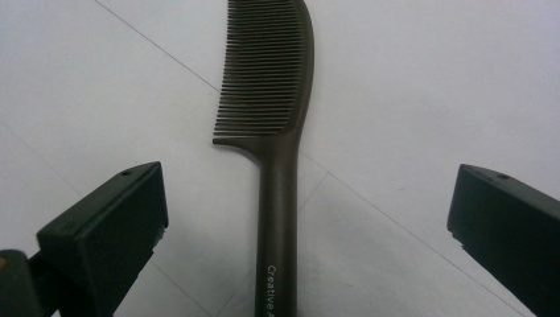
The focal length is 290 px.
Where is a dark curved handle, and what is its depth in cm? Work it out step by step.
Position in the image: (276, 248)
Edges: (258, 236), (296, 236)
Span in the image = 296 - 258 = 38 px
Actual span ~ 1.8 cm
Depth = focal length * actual span / span in the image = 290 * 1.8 / 38 = 13.7 cm
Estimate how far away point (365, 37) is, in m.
0.172
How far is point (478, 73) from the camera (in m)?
0.164
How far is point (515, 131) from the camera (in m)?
0.156
